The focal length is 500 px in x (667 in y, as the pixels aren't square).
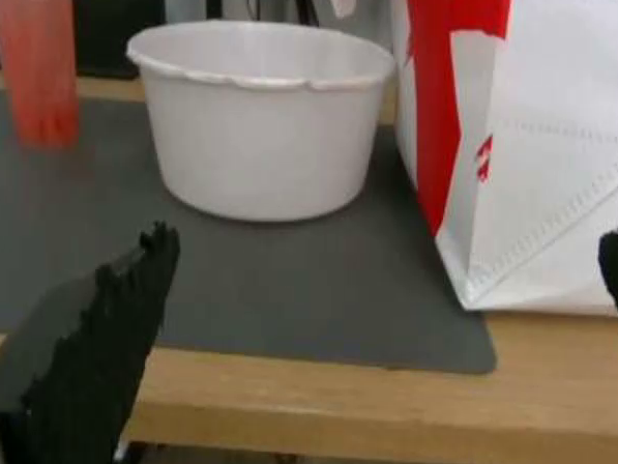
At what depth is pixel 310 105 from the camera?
359 millimetres

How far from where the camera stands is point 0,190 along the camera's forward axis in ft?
1.524

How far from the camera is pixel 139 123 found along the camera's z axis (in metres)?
0.611

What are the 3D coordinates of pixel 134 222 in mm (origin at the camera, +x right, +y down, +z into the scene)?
(-143, -6, 422)

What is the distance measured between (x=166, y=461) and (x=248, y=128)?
3.837 feet

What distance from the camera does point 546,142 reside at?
26.6 cm

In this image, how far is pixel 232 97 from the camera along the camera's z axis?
0.353 metres

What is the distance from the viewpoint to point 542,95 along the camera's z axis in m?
0.259

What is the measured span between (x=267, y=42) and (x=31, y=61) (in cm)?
22.6

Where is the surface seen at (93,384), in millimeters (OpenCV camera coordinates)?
(-39, 21, 94)

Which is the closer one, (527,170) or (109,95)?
(527,170)

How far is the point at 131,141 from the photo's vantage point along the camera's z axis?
22.25 inches

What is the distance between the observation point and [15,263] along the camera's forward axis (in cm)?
37.2

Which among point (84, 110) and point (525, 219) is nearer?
point (525, 219)

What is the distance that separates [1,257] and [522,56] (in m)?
0.365

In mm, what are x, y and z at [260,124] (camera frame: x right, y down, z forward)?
(-34, -57, 359)

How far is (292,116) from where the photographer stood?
0.359 meters

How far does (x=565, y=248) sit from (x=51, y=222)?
1.265ft

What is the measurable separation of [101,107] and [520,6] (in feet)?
1.784
